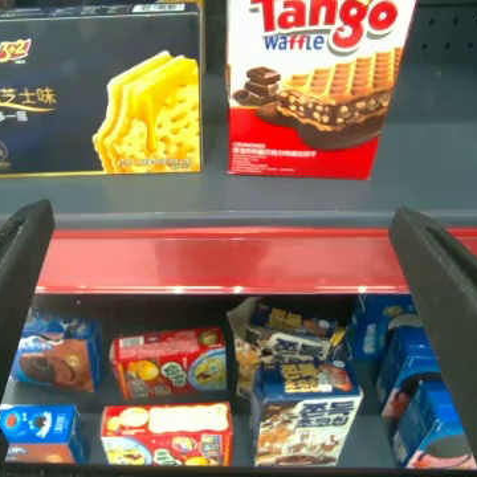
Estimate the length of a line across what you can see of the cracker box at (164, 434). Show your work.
Actual size ≈ 15.0 cm
Edges: (101, 434), (232, 434)
Size in pixels = 232 − 101 = 131 px
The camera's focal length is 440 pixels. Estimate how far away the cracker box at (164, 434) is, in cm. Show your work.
Distance = focal length × actual size / size in pixels = 440 × 15.0 / 131 = 50.4 cm
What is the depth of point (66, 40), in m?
0.259
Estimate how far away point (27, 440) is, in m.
0.498
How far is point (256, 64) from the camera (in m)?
0.262
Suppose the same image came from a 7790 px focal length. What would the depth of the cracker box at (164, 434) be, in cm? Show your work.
Distance = focal length × actual size / size in pixels = 7790 × 15.0 / 131 = 892.0 cm
